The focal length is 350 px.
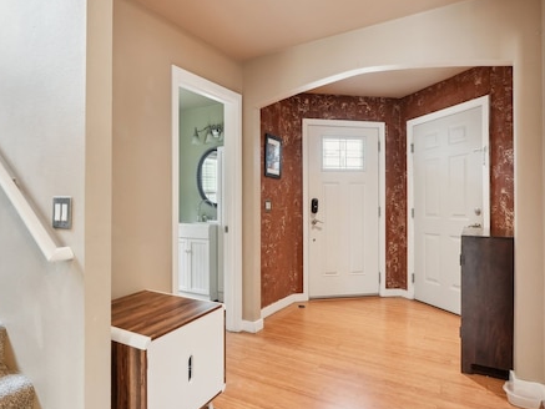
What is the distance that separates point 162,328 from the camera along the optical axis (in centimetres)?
155

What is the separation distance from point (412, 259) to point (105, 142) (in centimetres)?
399

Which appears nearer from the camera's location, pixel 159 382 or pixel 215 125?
pixel 159 382

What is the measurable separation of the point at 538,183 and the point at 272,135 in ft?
7.14

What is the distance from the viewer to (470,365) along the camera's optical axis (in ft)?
8.53

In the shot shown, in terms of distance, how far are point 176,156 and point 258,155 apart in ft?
3.14

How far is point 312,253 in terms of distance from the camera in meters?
4.30

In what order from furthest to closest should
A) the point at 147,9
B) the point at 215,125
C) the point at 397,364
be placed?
the point at 215,125, the point at 397,364, the point at 147,9

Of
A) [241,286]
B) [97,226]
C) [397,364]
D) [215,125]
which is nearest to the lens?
[97,226]

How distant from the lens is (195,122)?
4.59 m

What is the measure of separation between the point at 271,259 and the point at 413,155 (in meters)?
2.18

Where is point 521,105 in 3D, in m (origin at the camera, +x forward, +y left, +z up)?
(2.29, -1.46, 0.59)

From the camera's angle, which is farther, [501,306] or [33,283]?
[501,306]

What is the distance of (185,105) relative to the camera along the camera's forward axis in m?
4.44

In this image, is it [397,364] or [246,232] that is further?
[246,232]

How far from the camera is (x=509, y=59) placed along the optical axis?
7.67 ft

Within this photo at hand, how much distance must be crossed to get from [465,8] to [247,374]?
9.30 ft

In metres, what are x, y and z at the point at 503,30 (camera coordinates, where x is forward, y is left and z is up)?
(2.34, -1.39, 1.07)

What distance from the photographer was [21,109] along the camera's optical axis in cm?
142

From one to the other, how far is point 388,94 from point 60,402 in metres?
4.38

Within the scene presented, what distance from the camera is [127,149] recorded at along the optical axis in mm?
2061

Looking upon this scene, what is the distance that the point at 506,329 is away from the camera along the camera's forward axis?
2.49 m

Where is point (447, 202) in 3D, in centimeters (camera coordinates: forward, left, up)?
(397, -181, 2)
